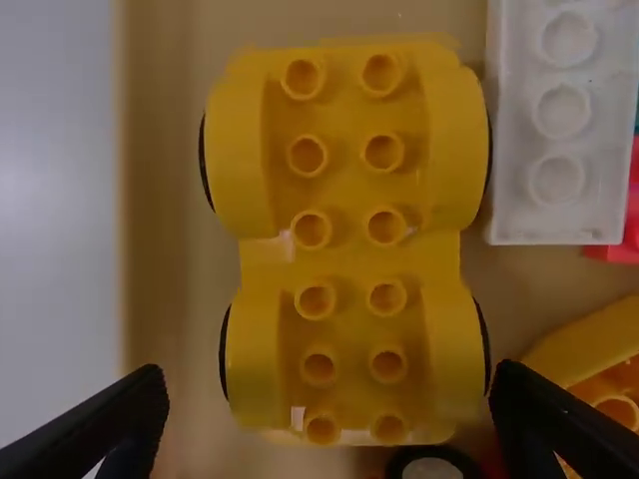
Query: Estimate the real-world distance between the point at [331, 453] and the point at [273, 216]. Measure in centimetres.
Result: I get 8cm.
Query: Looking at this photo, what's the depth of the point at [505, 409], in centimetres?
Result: The point at [505, 409] sits about 9cm away.
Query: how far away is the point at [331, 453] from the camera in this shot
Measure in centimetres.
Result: The camera is 12cm from the point at [331, 453].
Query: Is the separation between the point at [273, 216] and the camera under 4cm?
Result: Nope
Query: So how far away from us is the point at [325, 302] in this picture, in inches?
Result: Maybe 3in.
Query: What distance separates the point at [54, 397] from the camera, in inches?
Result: Its depth is about 5in.
